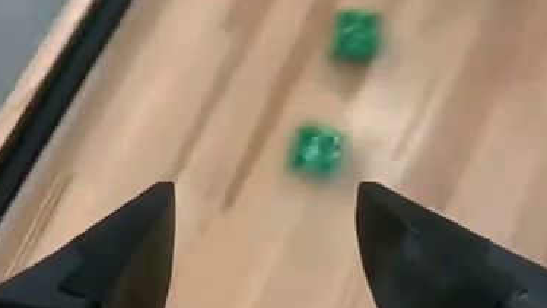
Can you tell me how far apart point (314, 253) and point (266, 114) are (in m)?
0.102

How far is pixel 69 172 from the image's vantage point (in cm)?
32.7

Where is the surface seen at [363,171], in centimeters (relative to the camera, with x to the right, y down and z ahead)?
(6.2, 1.2, 34.2)

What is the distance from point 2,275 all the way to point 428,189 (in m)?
0.303

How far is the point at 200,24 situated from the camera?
34.4cm

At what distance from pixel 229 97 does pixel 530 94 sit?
0.712ft

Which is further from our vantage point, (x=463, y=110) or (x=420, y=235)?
(x=463, y=110)

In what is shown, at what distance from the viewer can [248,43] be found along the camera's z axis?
0.345 meters

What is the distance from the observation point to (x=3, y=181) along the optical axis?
31.5 cm

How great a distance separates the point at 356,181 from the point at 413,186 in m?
0.040

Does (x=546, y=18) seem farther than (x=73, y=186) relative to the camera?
Yes

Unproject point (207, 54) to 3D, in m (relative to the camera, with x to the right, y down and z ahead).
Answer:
(-0.049, -0.073, 0.342)

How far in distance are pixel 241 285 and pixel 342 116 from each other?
0.452ft

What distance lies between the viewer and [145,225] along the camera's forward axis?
0.259ft

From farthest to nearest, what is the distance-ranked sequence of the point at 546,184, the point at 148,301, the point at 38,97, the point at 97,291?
the point at 546,184 → the point at 38,97 → the point at 148,301 → the point at 97,291

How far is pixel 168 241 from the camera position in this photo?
3.71 inches

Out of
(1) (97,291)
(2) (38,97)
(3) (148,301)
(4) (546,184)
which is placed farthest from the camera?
(4) (546,184)

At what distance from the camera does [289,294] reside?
13.00 inches

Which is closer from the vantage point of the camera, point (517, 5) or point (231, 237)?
point (231, 237)

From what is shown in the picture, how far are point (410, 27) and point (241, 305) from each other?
23.4cm

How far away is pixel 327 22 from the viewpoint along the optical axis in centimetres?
35.1

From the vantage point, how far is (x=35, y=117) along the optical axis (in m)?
0.319

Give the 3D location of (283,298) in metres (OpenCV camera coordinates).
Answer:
(0.006, 0.098, 0.330)
